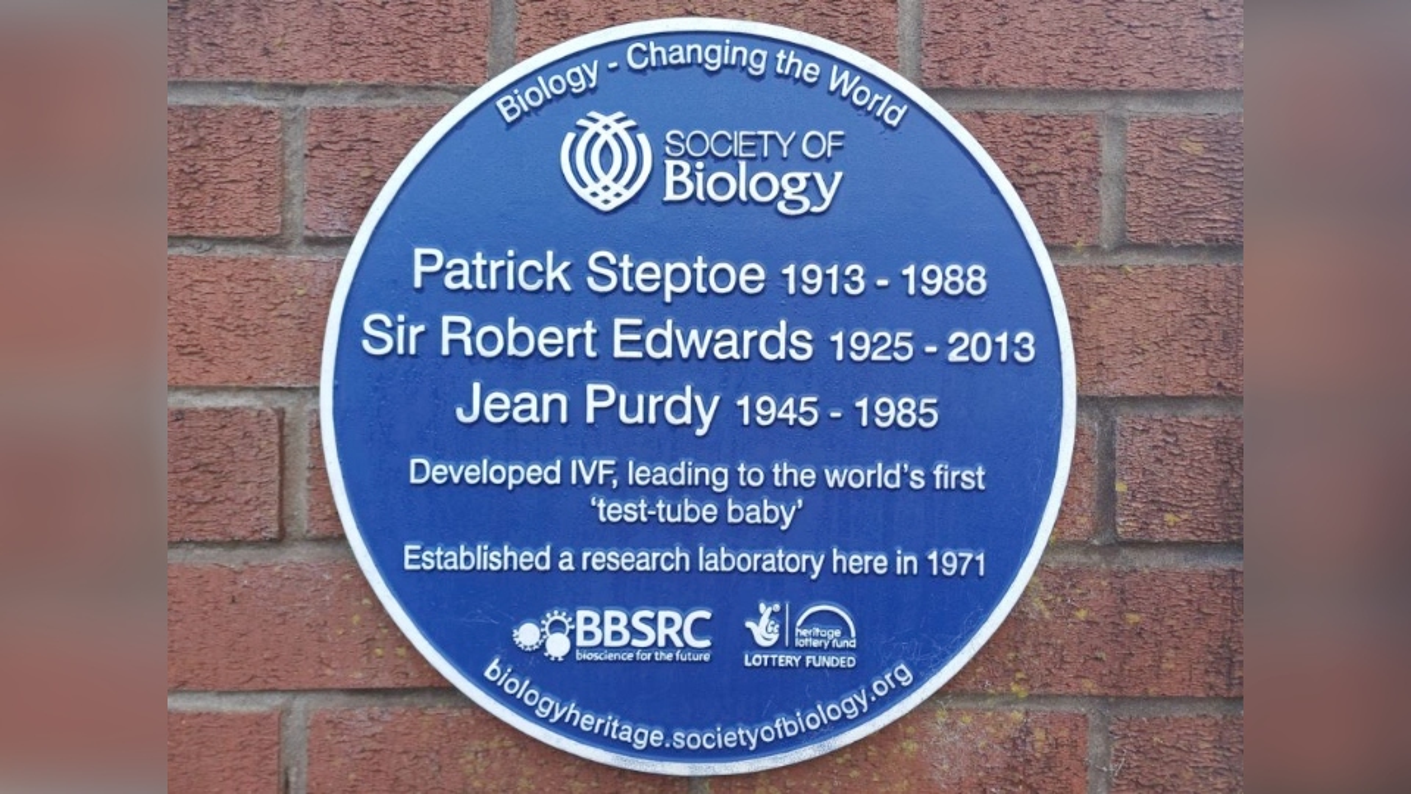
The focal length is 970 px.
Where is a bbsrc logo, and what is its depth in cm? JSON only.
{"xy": [618, 634], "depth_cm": 52.5}
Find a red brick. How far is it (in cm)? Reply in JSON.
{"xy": [1119, 635], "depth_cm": 53.1}
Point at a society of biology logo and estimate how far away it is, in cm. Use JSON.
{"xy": [606, 161], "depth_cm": 52.3}
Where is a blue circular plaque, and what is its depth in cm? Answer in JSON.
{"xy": [697, 396], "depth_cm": 52.5}
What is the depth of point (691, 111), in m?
0.527
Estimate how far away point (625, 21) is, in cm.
53.0
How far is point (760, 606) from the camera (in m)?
0.525
